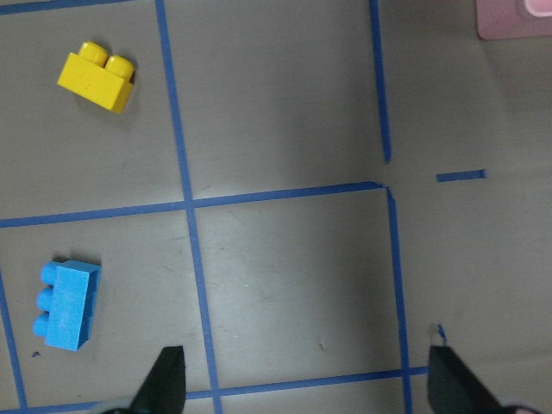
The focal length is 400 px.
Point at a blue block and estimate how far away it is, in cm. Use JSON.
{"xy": [67, 301], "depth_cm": 45.2}
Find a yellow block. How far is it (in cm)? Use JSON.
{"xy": [106, 86], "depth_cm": 42.8}
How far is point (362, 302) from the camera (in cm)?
49.2
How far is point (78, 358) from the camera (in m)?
0.493
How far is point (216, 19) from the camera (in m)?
0.452
